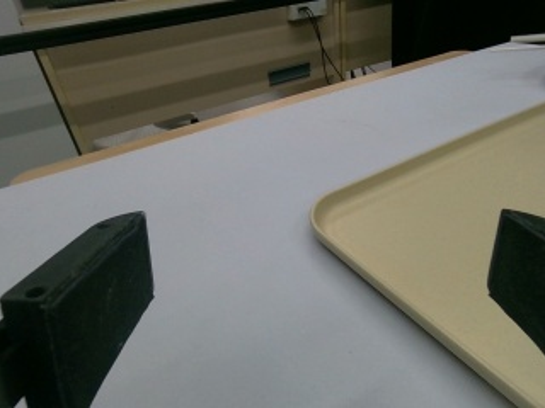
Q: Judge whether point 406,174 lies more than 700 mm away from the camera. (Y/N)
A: N
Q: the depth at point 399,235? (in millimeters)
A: approx. 232 mm
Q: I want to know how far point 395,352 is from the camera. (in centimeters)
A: approx. 16.6 cm
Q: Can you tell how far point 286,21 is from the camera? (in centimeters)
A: approx. 143.9 cm
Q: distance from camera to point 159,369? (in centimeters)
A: approx. 17.5 cm
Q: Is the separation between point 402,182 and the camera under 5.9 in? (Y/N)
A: N
